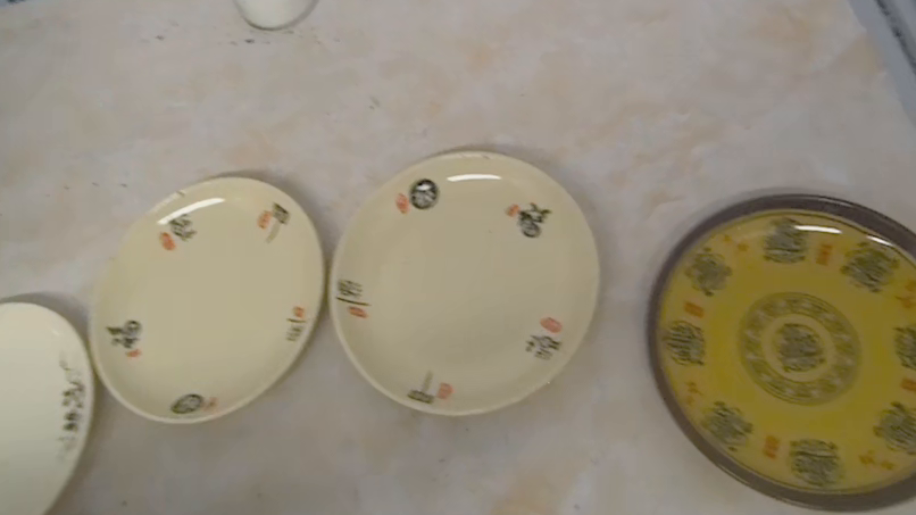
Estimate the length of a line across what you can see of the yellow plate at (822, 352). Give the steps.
True size ≈ 14.5 cm
Edge pixels: (725, 470), (914, 234)
Apparent size = √((914 − 725)² + (470 − 234)²) = 302 px
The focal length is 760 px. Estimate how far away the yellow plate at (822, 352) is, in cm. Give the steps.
Distance from the camera = focal length × true size ÷ apparent size = 760 × 14.5 ÷ 302 = 36.5 cm
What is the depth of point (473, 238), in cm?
44.0
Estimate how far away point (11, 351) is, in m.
0.472
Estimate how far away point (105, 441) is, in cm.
44.1
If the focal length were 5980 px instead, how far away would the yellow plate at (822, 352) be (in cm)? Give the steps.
Distance from the camera = focal length × true size ÷ apparent size = 5980 × 14.5 ÷ 302 = 287.1 cm
